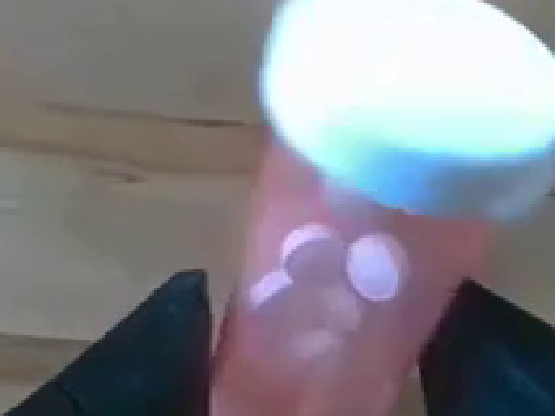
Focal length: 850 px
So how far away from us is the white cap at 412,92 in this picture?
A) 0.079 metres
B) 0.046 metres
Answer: A)
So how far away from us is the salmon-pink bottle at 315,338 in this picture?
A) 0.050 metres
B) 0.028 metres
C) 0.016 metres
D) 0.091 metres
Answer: D)
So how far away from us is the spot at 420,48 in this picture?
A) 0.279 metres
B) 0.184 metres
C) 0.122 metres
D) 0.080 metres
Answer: D)
